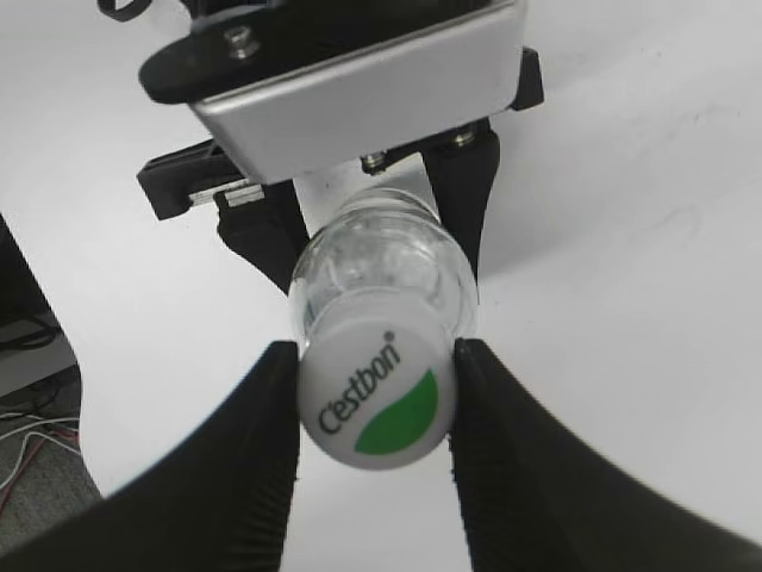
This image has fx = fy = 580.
Input: What does the white cap @ (376, 370) measure across, in cm? Answer in a sentence.
Output: The span of the white cap @ (376, 370) from edge to edge is 2.9 cm.
Input: Measure the straight-line distance from the bottle @ (382, 294) to the white cap @ (376, 370). (Unit: cm) Tell me briefly.
Output: Straight-line distance, the bottle @ (382, 294) to the white cap @ (376, 370): 1.5 cm.
Input: Guess how far the white cap @ (376, 370) is from the lens. (Unit: cm) Answer in a sentence.
Output: The range from the camera to the white cap @ (376, 370) is 10.5 cm.
